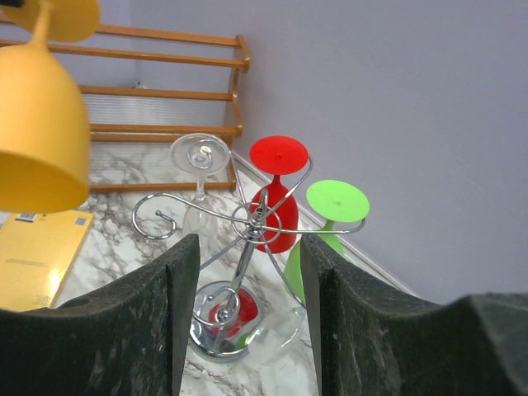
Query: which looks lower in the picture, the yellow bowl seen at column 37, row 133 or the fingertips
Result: The fingertips.
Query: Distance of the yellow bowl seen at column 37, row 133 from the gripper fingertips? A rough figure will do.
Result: About 13 centimetres.
